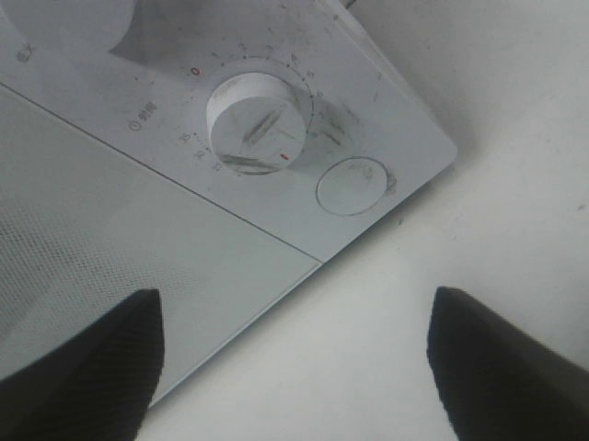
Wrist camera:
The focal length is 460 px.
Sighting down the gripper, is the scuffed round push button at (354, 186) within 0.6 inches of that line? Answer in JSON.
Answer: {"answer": false}
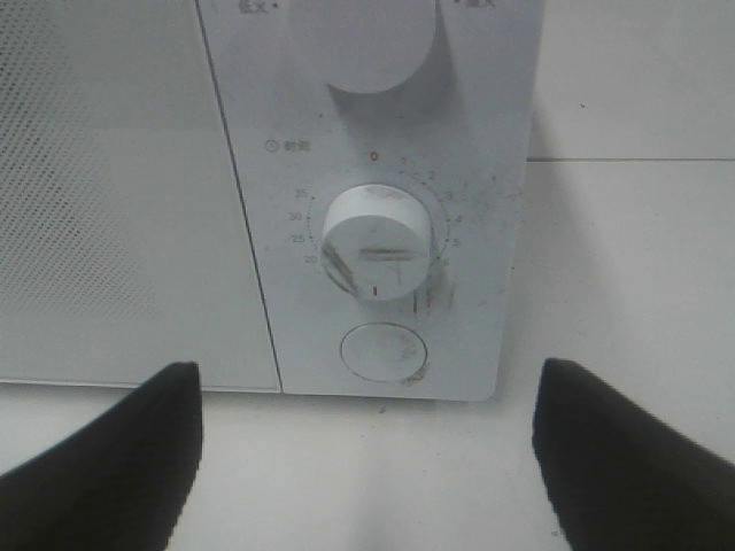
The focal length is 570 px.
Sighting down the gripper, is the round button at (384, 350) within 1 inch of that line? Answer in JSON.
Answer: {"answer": false}
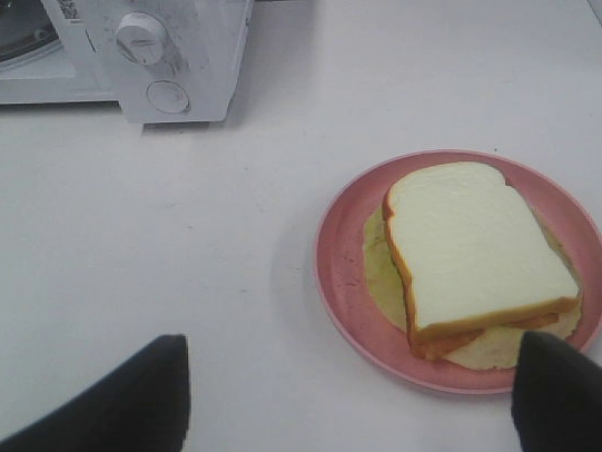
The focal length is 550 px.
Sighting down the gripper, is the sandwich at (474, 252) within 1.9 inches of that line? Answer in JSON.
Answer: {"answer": false}
